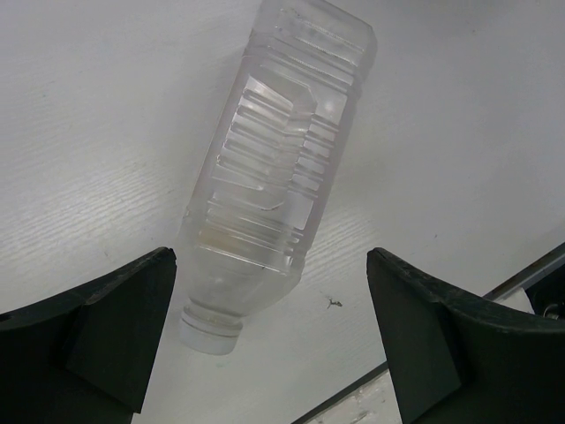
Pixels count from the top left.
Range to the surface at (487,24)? The depth is 339 mm.
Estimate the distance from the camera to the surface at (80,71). 239 mm from the camera.
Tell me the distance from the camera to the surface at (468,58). Around 332 mm.
